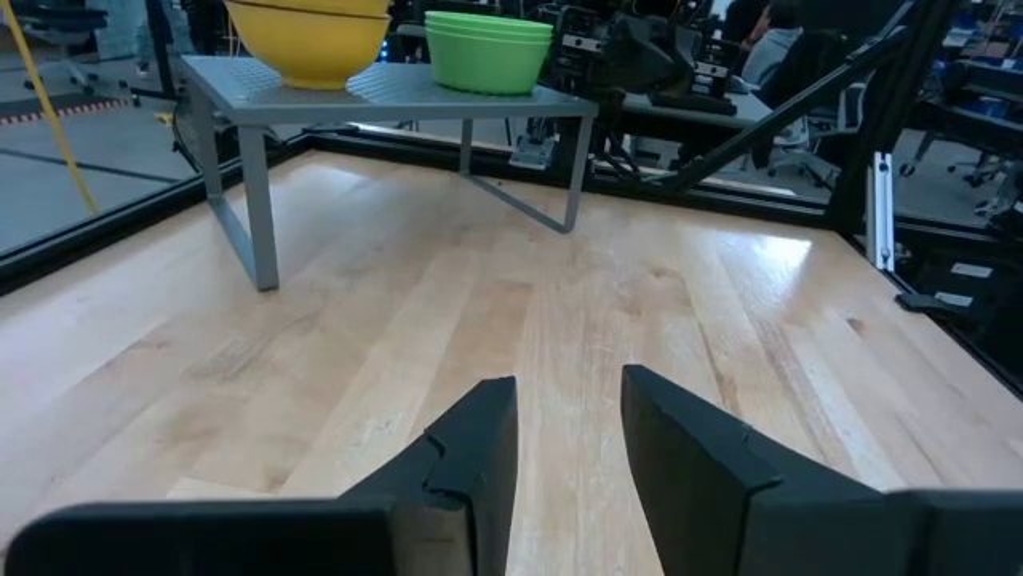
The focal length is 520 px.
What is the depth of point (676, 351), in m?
0.38
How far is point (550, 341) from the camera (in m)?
0.37
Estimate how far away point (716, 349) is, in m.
0.39
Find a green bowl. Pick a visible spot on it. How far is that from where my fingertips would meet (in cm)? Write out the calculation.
Where the fingertips would meet: pixel (563, 383), depth ~ 11.0 cm
Green bowl: pixel (481, 64), depth ~ 44.2 cm
Forward = object depth - fingertip depth = 44.2 - 11.0 = 33.2 cm
Right of the fingertips ~ -3.9 cm
Down from the fingertips ~ -21.5 cm
Total distance = sqrt(forward**2 + right**2 + down**2) = sqrt(33.2**2 + (-3.9)**2 + (-21.5)**2) = 39.7 cm
